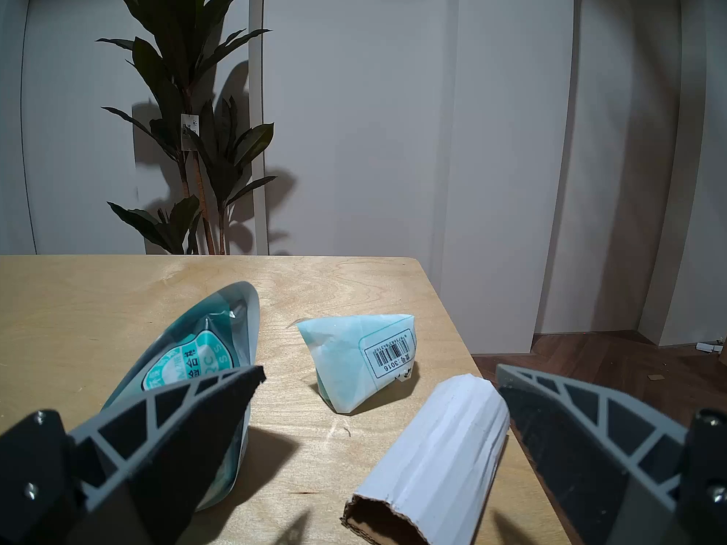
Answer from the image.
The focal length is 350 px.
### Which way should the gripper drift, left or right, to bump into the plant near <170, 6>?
Left

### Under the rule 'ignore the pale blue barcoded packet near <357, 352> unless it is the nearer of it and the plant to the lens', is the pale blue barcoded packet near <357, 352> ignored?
No

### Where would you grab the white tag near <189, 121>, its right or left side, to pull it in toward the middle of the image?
Right

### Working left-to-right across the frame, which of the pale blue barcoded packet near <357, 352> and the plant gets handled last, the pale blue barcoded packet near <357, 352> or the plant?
The pale blue barcoded packet

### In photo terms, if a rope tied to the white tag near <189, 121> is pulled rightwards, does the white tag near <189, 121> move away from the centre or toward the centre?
Toward the centre

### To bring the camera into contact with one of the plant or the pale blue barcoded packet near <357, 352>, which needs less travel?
The pale blue barcoded packet

